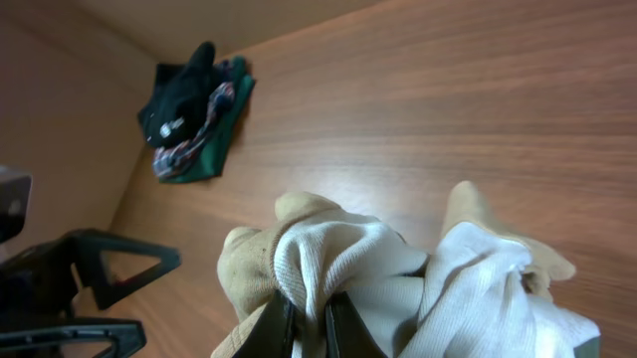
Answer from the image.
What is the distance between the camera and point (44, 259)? 216 mm
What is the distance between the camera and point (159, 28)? 750 mm
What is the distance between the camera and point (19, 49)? 703 mm
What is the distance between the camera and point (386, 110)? 414 mm
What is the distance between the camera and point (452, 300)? 108 mm
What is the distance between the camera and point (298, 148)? 493 mm
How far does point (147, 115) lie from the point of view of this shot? 634 mm
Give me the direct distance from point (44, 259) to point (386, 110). 367 mm
